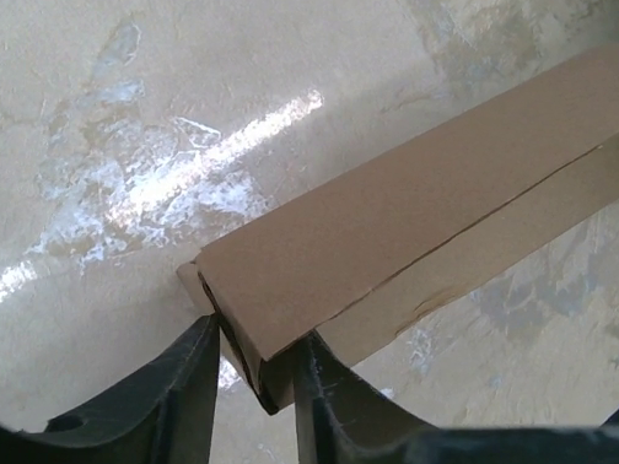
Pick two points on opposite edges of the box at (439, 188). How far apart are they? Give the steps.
True size: about 5.5 cm
Endpoints: (411, 140), (492, 276)
Size in the image = sqrt((492 - 411)^2 + (276 - 140)^2) = 158 px
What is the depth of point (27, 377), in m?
0.213
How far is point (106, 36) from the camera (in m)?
0.223
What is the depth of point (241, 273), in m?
0.135
